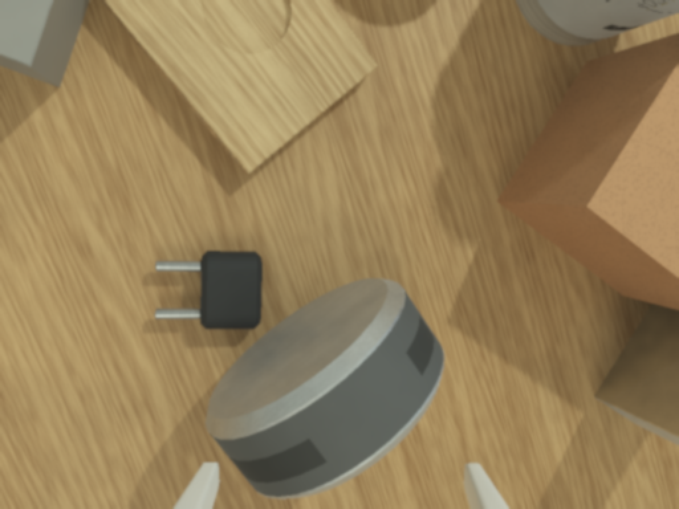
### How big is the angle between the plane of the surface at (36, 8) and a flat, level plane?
0°

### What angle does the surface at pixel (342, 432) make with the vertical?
83°

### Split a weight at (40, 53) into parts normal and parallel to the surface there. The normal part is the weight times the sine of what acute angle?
1°

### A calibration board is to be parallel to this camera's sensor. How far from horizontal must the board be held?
14°

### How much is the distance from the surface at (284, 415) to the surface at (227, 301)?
7.1 cm

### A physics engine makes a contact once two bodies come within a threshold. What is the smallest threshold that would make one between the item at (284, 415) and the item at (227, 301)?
0.5 cm

